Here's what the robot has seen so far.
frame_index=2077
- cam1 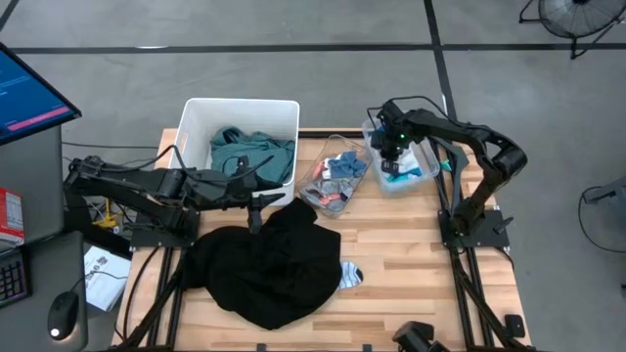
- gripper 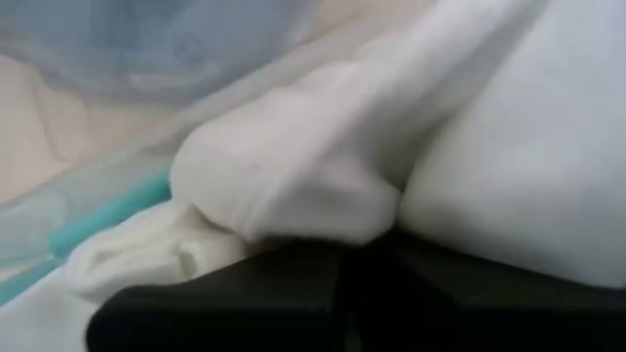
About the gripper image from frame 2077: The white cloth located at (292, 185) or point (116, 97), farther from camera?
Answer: Point (116, 97), it's more distant.
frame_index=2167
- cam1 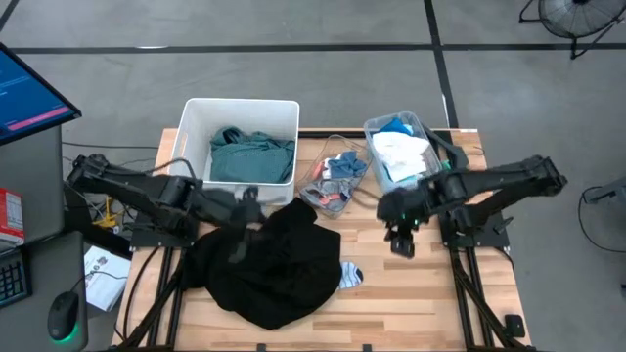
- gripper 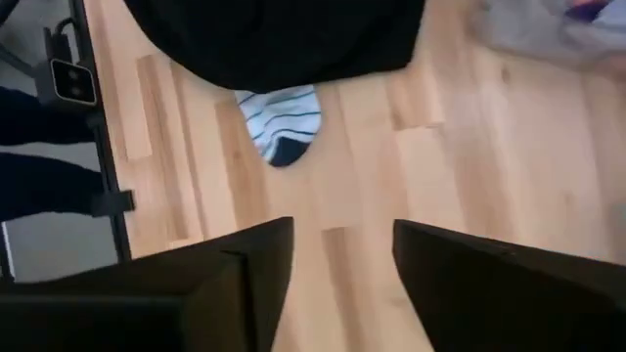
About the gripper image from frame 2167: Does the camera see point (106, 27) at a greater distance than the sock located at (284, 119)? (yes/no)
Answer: yes
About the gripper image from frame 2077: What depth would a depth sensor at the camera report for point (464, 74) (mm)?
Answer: Close to 93 millimetres.
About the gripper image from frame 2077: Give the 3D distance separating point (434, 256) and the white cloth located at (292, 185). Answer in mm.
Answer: Looks like 36 millimetres.
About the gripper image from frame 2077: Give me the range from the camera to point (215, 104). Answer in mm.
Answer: Roughly 131 millimetres from the viewpoint.
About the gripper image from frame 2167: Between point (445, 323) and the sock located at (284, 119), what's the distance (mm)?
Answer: Just about 253 millimetres.
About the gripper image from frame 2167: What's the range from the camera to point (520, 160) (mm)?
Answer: 275 millimetres from the camera.
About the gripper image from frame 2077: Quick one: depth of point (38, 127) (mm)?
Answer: That's 135 millimetres.
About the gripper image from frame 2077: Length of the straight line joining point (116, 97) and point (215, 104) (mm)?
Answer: Around 42 millimetres.
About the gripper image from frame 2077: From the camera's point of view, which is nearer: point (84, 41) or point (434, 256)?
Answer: I'd say point (434, 256).
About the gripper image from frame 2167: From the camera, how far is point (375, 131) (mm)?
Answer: Roughly 303 millimetres from the viewpoint.
